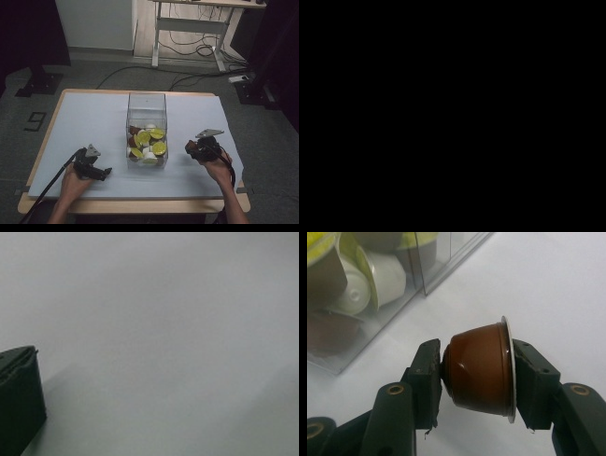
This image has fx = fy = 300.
Roughly how far is point (119, 298) from point (101, 339) in the actual scene in centimetres? No need to be exact. -> Approx. 2 centimetres
Roughly how far is point (267, 366) from point (200, 367) in the actual scene in centimetres? No need to be exact. -> Approx. 3 centimetres
Roughly how far is point (57, 321) from point (145, 239) in the actual scene in centimetres? No need to be exact. -> Approx. 6 centimetres
